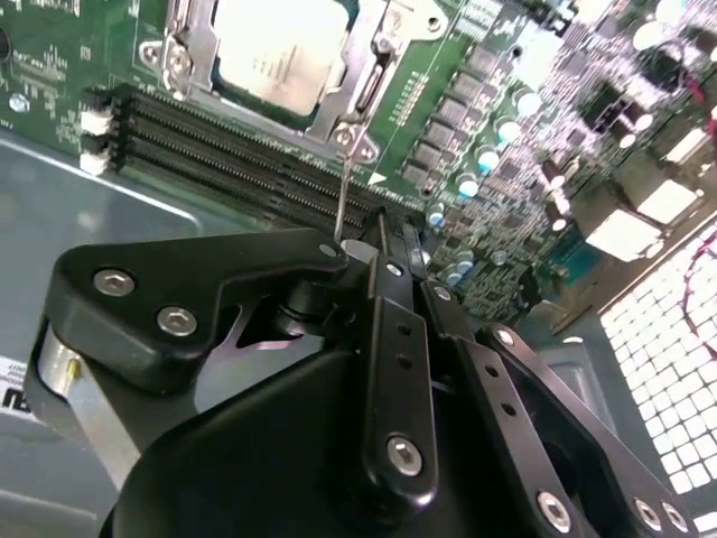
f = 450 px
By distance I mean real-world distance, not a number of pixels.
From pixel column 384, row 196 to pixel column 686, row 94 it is 0.123 m.
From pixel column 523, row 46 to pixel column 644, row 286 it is 0.105 m.
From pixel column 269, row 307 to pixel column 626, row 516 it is 0.084 m.
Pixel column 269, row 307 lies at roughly 0.111 m from the camera.
